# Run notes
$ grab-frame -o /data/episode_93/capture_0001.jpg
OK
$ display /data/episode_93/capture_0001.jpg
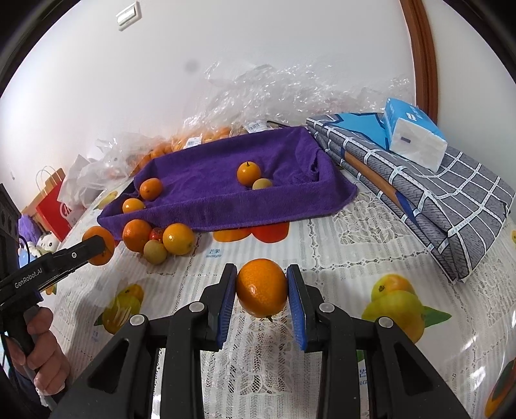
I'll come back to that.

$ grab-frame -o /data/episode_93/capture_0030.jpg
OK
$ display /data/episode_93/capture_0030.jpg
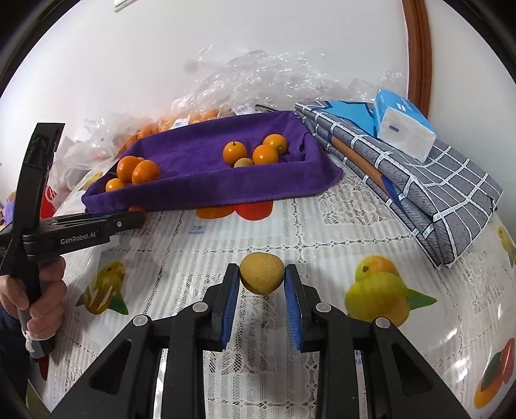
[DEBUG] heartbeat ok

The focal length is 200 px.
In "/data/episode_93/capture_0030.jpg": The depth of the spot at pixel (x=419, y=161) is 21.7 centimeters.
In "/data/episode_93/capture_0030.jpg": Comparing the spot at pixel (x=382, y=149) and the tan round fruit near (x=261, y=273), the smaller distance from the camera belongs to the tan round fruit near (x=261, y=273).
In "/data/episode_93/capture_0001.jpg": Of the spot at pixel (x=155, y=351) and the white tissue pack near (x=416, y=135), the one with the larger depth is the white tissue pack near (x=416, y=135).
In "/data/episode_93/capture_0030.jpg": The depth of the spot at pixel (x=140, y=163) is 23.1 centimeters.
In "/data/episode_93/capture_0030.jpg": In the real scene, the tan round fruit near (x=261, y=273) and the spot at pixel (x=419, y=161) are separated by 28.3 centimeters, point to point.
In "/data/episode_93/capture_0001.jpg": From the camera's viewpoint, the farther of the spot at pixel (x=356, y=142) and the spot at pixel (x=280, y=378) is the spot at pixel (x=356, y=142).
